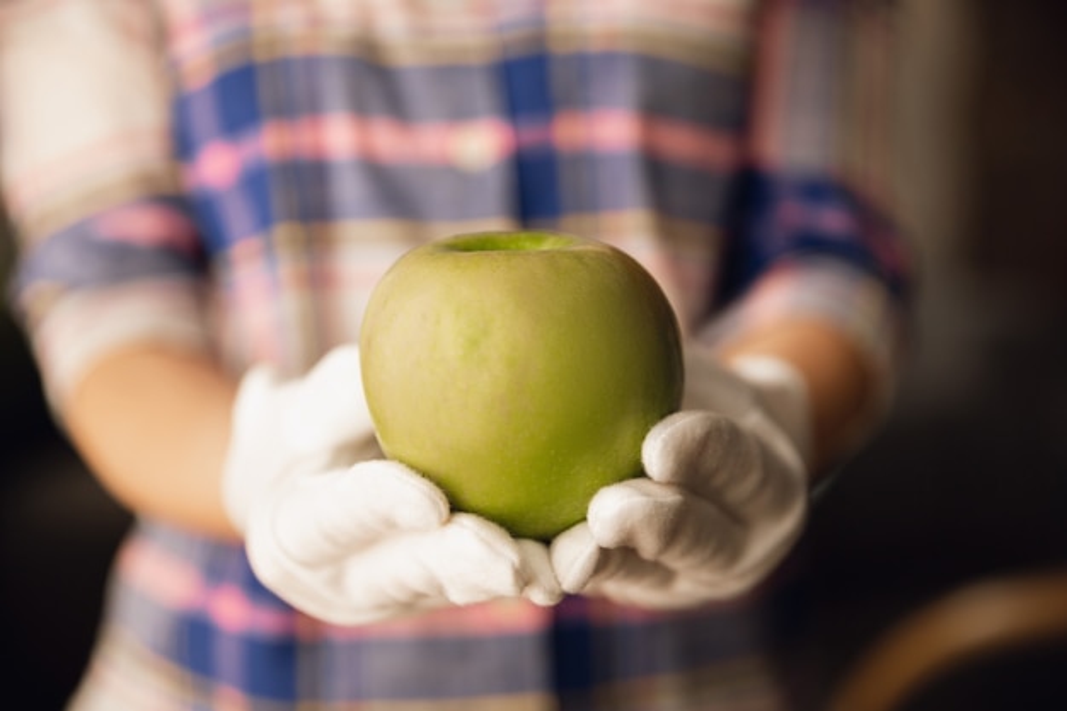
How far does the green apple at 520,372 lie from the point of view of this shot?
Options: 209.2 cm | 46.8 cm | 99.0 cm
46.8 cm

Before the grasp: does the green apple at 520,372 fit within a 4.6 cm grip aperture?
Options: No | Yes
No

